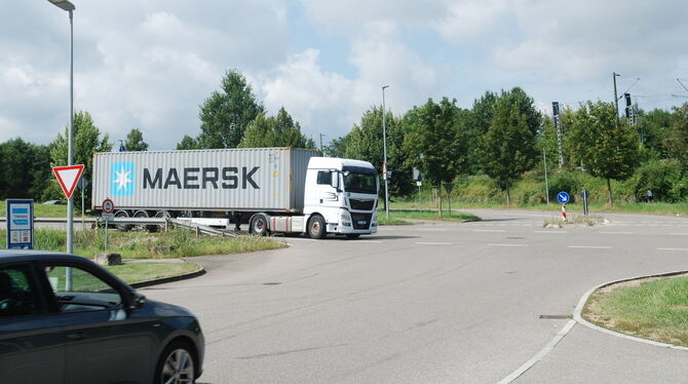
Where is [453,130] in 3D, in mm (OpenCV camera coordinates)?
(7518, -4200, 45344)

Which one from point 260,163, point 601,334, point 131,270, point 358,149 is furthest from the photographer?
point 358,149

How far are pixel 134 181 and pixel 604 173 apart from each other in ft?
123

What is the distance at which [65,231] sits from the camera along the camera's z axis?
24922 millimetres

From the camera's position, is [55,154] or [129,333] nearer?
[129,333]

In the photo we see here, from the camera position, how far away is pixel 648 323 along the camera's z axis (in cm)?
827

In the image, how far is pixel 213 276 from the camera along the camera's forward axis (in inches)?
607

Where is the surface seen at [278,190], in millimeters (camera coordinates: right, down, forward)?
(-2771, -65, 28031)

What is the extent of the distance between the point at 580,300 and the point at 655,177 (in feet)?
177

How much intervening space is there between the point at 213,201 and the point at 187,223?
9.95 ft

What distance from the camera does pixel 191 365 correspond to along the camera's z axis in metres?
5.28

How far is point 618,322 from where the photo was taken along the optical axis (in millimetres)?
8484

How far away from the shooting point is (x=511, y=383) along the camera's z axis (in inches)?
230

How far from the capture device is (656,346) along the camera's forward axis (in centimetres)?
719

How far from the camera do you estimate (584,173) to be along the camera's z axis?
69688mm

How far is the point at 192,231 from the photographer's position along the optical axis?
25.7 metres

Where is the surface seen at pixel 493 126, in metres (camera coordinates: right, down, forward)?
(13.01, -5.68, 57.44)

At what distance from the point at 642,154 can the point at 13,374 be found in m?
66.5

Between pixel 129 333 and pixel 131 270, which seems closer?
pixel 129 333

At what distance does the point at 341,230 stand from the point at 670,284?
1558 centimetres

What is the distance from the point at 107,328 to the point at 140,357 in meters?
0.38

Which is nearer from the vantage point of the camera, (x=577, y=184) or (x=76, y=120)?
(x=76, y=120)

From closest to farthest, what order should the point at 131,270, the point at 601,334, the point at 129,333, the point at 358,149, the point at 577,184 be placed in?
the point at 129,333
the point at 601,334
the point at 131,270
the point at 358,149
the point at 577,184
